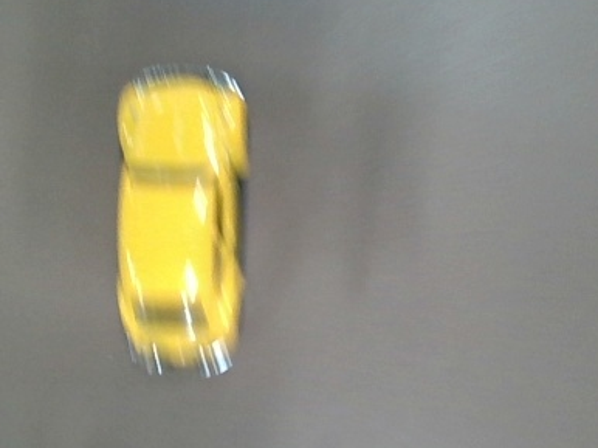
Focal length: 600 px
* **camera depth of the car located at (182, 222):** 7.7 in.
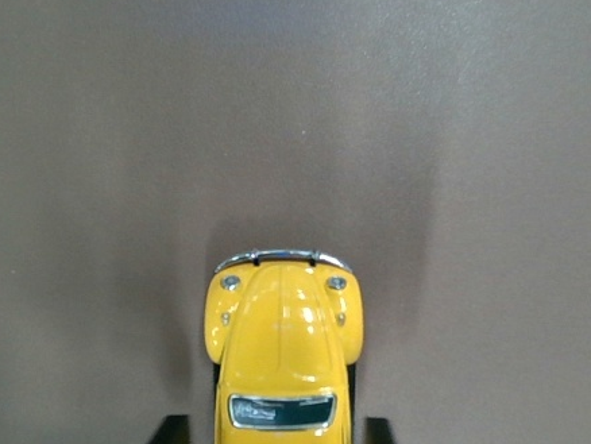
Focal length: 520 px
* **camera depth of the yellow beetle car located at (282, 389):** 5.5 in.
